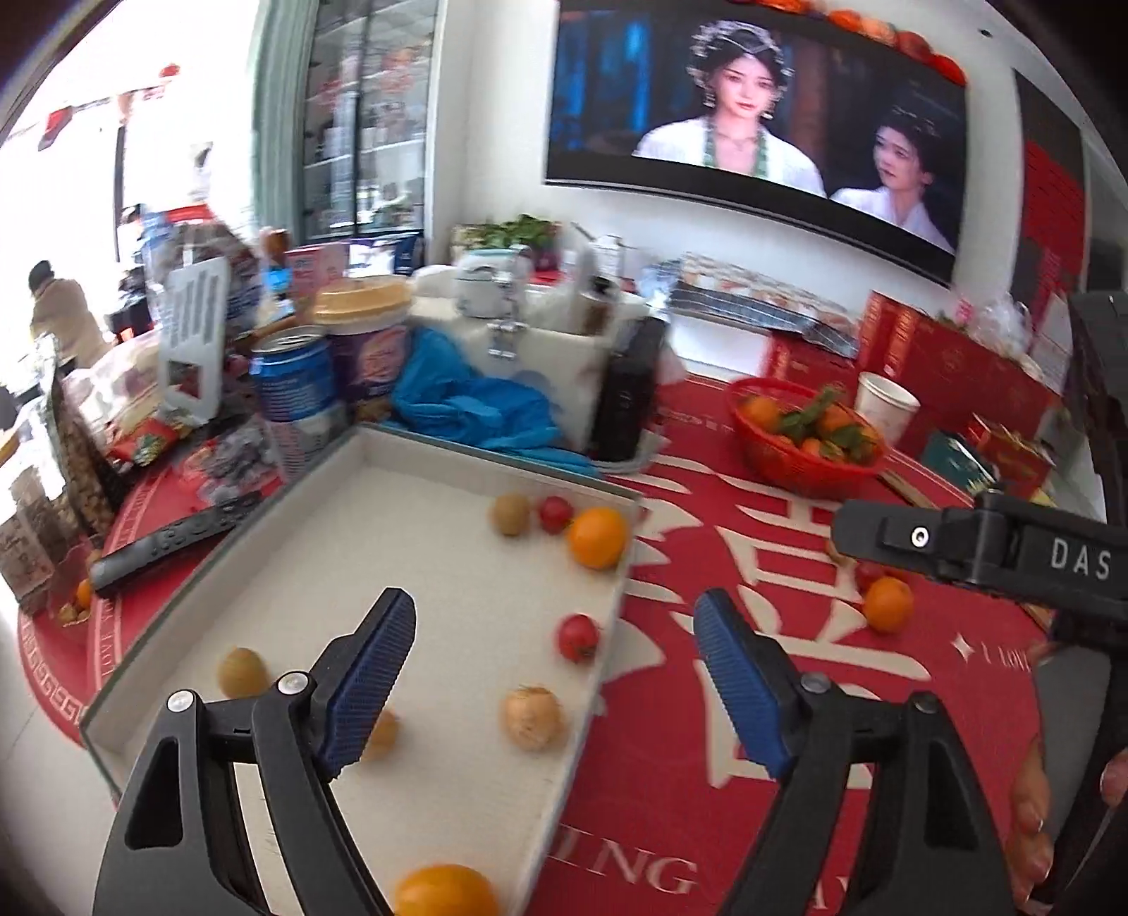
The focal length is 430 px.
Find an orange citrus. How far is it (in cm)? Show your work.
Position in the image: (597, 533)
Edge pixels: (581, 564), (613, 509)
Size in pixels = √((613 - 581)² + (564 - 509)²) = 64 px
True size ≈ 3.6 cm
Distance = focal length × true size / size in pixels = 430 × 3.6 / 64 = 24.2 cm
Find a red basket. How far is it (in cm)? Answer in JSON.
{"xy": [789, 468], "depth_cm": 30.9}
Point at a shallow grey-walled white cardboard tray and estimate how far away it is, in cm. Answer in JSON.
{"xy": [393, 506], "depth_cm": 28.0}
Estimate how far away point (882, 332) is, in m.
1.14
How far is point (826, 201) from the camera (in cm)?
122.6
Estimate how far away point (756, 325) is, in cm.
139.0
